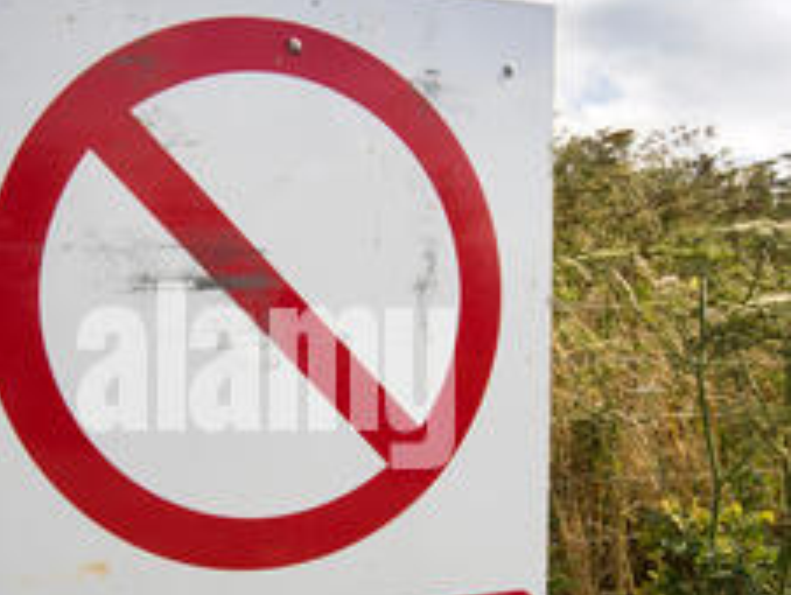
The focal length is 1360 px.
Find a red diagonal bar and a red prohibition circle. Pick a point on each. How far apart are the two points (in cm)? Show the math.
Red diagonal bar: pixel (250, 281), depth ≈ 81.3 cm
Red prohibition circle: pixel (110, 138), depth ≈ 78.9 cm
Difference in the image plane ≈ 11.4 cm
Depth difference = 81.3 - 78.9 = 2.4 cm
Straight-line distance = sqrt(difference in the image plane^2 + depth difference^2) = sqrt(11.4^2 + 2.4^2) = 11.6 cm
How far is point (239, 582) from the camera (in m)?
0.822
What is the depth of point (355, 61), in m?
0.856
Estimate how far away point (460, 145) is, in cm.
88.6
